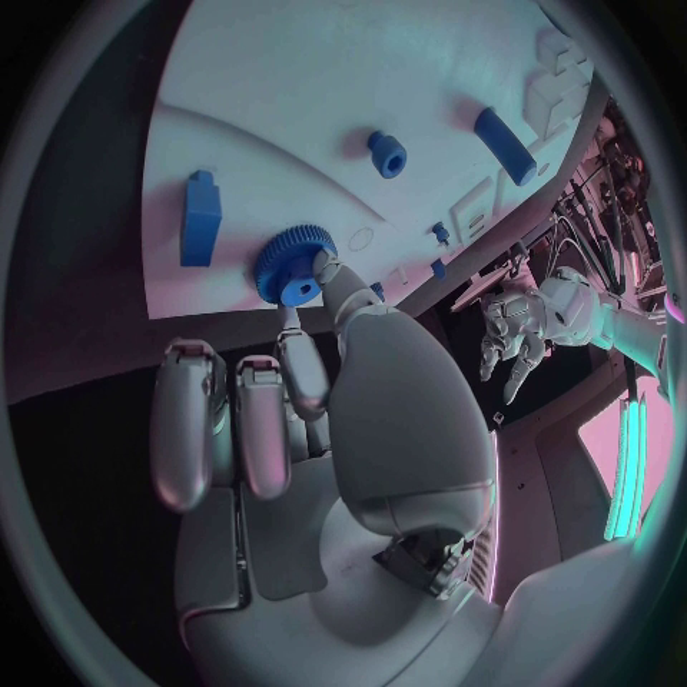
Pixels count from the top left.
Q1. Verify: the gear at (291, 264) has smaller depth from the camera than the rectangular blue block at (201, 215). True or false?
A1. false

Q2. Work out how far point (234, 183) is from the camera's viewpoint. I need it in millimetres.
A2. The depth is 65 mm.

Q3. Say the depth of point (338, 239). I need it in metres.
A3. Around 0.134 m.

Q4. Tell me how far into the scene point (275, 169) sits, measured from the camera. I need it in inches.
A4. About 2.7 in.

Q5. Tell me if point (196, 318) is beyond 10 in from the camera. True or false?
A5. false

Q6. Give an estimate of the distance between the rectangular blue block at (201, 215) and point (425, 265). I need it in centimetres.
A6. About 28.3 cm, straight-line.

